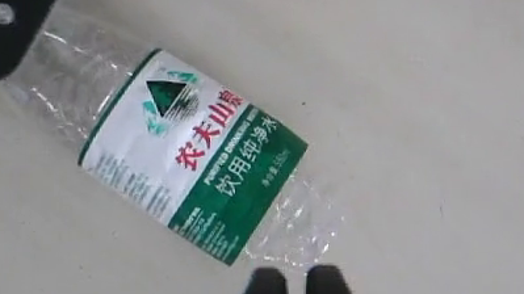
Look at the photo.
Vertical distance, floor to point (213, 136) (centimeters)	5
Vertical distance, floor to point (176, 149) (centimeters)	5
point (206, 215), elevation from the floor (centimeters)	4
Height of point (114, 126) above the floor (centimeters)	5
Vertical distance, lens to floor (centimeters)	36
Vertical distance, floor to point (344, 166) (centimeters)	0
